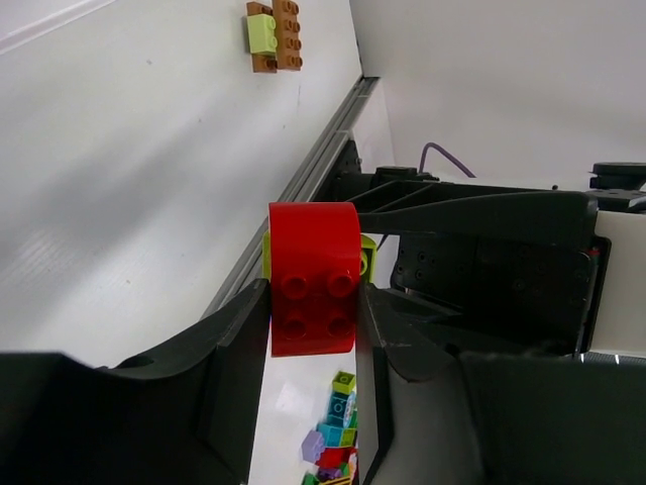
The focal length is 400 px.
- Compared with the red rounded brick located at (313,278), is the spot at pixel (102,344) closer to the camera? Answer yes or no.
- No.
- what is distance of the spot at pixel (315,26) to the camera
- 0.513 m.
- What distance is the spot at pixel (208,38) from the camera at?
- 0.339 m.
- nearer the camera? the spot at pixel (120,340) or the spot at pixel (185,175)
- The spot at pixel (120,340).
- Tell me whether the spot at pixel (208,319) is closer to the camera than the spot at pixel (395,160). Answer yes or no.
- Yes.
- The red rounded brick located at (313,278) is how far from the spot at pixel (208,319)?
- 0.046 m.
